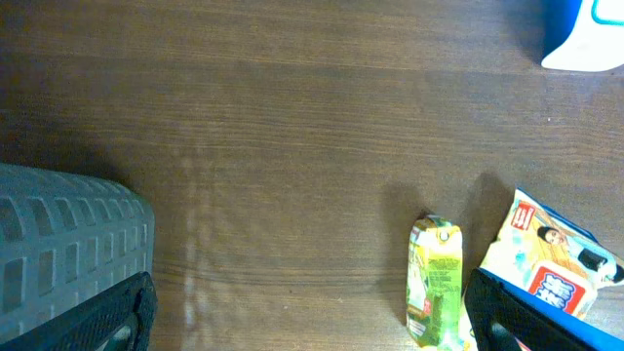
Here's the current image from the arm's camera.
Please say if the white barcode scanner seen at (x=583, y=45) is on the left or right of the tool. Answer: right
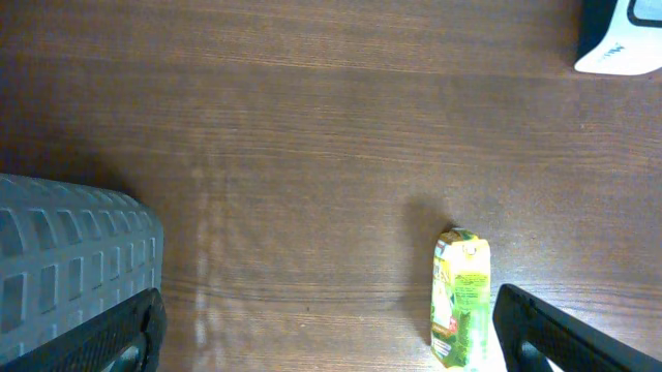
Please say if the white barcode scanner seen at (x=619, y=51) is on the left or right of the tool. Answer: right
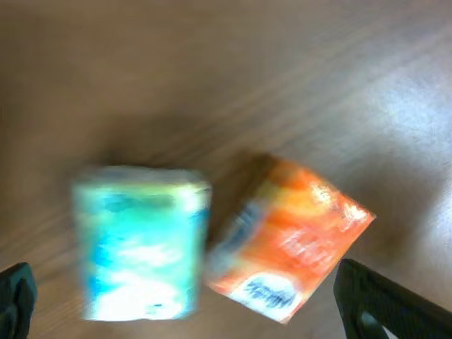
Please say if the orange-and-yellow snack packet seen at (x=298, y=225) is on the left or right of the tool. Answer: right
